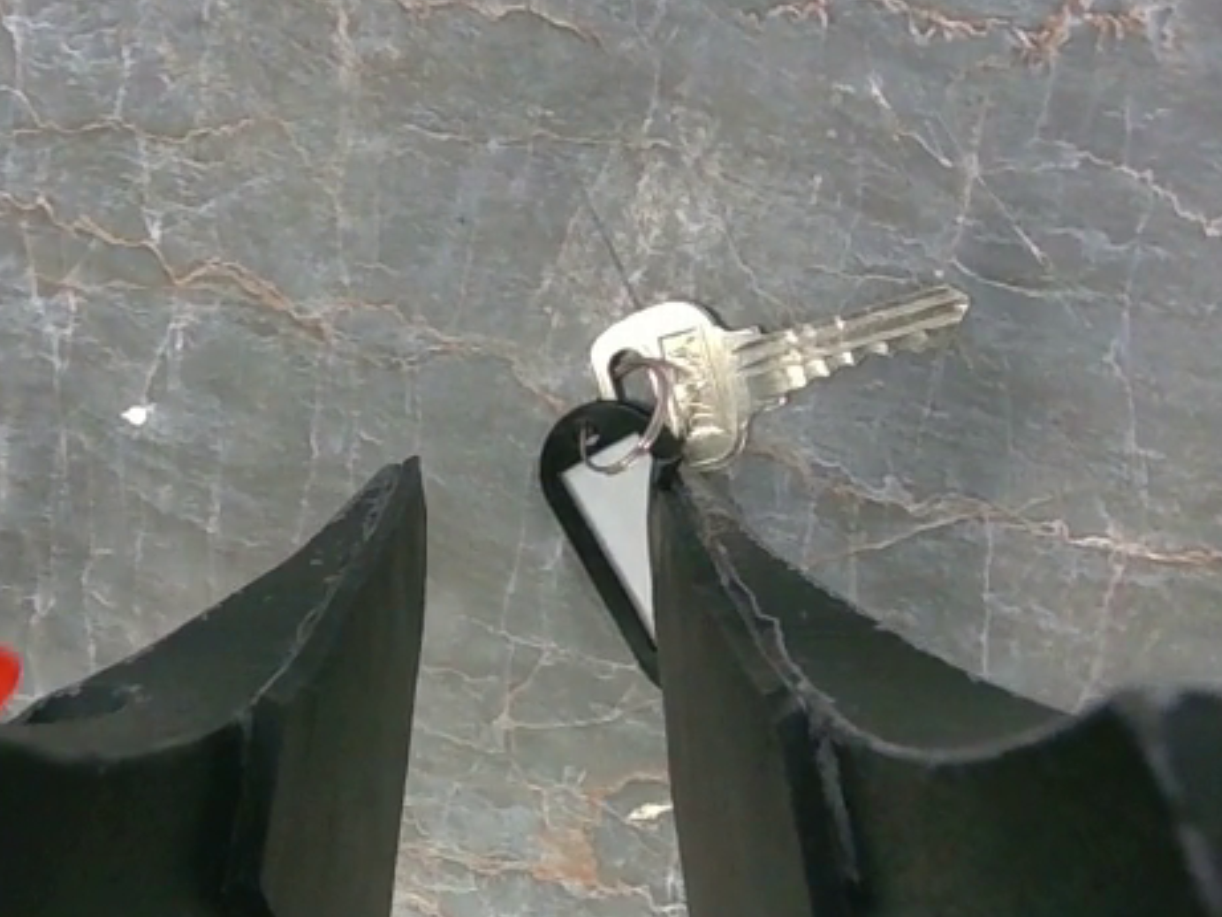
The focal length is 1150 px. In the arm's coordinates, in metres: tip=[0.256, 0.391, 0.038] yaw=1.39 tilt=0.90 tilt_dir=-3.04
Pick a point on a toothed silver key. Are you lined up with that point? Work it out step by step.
Toothed silver key: pixel (746, 367)
Spot straight below the gripper: (592, 465)
Gap right in the image ≈ 0.024 m
Gap up in the image ≈ 0.015 m
Image right, in the arm's axes = (cos(yaw), sin(yaw)) = (cos(1.39), sin(1.39)) = (0.180, 0.984)
Image up, in the arm's axes = (-sin(yaw), cos(yaw)) = (-0.984, 0.180)
Move = gap right · image right + gap up · image up = 0.024 · (0.180, 0.984) + 0.015 · (-0.984, 0.180) = (-0.010, 0.026) m
Goal = tip + move = (0.256, 0.391) + (-0.010, 0.026) = (0.246, 0.417) m
Length of the move = √((-0.010)² + 0.026²) = 0.028 m
Lined up (within 0.02 m)? 0.028 ≥ 0.02, so no
